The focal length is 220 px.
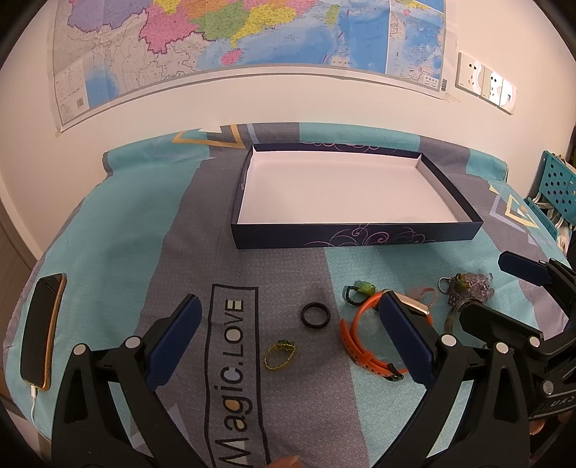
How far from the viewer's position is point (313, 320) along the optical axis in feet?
0.521

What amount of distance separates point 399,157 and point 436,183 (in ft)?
0.257

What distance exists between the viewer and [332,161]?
0.335 m

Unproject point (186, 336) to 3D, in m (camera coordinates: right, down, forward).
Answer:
(-0.047, 0.048, 0.085)

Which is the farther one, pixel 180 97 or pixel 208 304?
pixel 180 97

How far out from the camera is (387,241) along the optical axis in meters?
0.209

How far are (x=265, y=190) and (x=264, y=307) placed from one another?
0.521 ft

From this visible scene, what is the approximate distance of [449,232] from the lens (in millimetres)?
203

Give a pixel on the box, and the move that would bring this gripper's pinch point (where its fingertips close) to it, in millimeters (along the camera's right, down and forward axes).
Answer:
[352, 238], offset (60, -29, 73)

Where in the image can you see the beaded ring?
(279, 355)

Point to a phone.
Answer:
(41, 331)

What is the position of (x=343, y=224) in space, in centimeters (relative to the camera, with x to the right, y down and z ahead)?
(4.7, -0.7, 19.0)

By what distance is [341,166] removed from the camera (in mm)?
326

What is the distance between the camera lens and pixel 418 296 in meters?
0.168

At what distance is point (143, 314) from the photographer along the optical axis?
15.1cm

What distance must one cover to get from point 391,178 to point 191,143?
35.4 cm

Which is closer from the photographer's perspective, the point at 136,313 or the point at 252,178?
the point at 136,313

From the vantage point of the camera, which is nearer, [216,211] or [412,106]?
[216,211]

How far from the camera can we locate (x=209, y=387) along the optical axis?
116mm

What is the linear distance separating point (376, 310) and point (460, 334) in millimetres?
88
